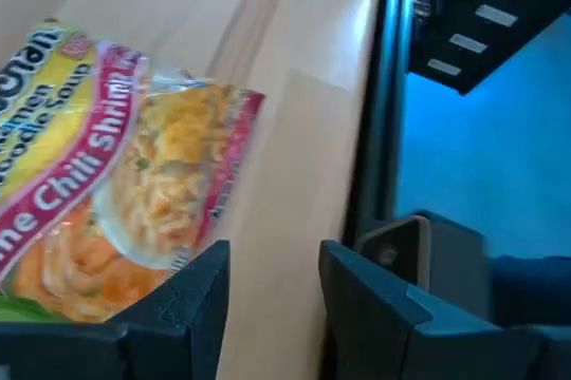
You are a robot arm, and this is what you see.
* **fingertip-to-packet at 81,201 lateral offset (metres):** 0.069 left
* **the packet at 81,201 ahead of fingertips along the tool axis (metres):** 0.020
